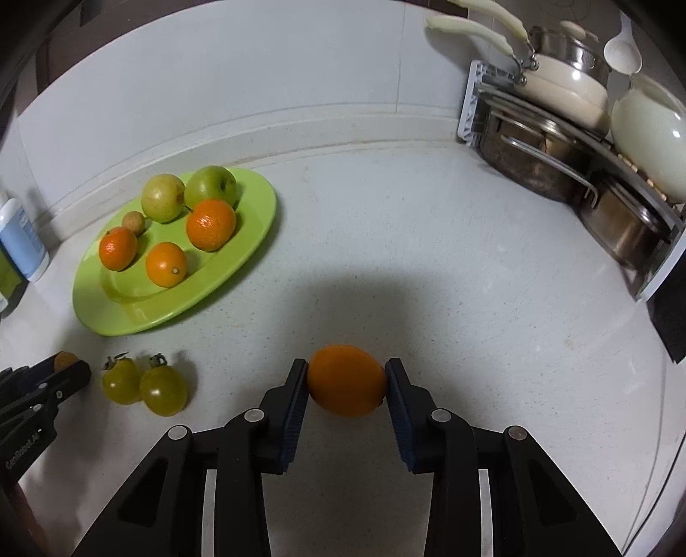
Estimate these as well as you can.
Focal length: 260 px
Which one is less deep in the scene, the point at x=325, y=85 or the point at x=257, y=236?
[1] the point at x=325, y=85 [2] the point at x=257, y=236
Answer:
[2] the point at x=257, y=236
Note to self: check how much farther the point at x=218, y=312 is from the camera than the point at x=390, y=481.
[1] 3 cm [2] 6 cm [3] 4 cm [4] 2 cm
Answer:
[2] 6 cm
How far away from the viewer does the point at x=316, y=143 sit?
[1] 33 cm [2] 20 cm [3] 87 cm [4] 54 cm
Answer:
[1] 33 cm
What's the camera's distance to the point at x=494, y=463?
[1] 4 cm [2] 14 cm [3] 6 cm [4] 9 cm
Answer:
[3] 6 cm
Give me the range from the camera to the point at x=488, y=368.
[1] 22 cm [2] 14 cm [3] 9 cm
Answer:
[2] 14 cm
